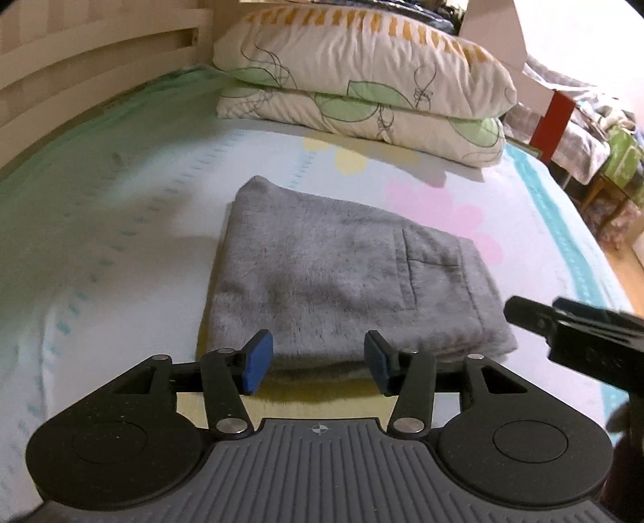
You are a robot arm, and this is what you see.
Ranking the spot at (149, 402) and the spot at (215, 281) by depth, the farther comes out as the spot at (215, 281).
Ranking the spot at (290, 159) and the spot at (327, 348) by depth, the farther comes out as the spot at (290, 159).
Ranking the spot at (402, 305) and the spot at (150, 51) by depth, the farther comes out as the spot at (150, 51).
